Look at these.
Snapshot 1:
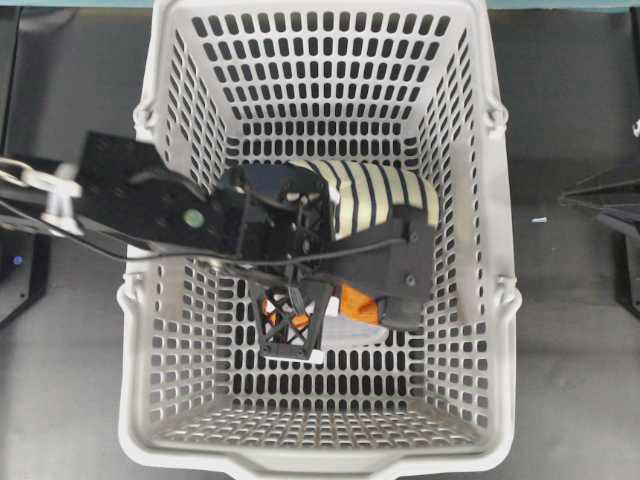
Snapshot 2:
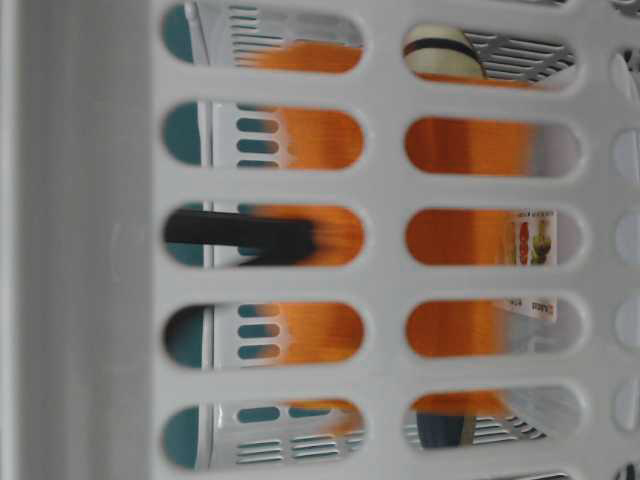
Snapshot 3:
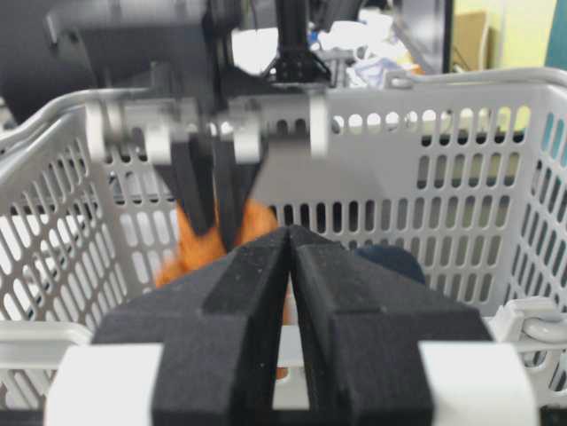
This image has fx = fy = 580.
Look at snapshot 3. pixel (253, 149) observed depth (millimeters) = 285
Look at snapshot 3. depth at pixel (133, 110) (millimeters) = 285
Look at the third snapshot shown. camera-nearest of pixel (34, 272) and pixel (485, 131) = pixel (34, 272)
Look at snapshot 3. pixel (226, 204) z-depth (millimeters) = 297
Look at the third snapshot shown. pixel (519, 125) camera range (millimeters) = 442
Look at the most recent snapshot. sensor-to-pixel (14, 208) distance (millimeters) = 358
